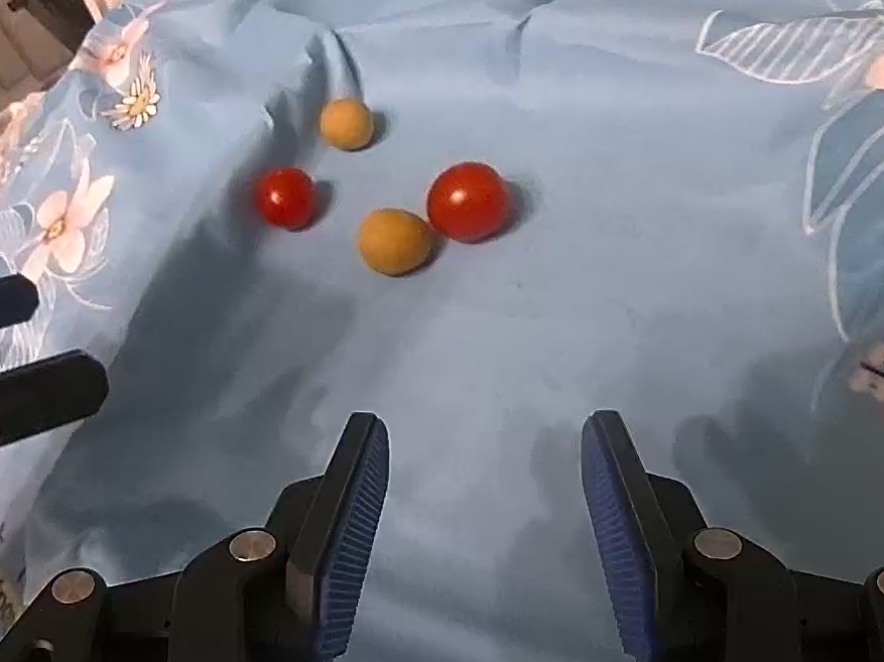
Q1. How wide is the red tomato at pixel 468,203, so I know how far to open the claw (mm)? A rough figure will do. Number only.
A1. 30

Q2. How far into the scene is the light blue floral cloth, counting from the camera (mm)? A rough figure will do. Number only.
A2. 254

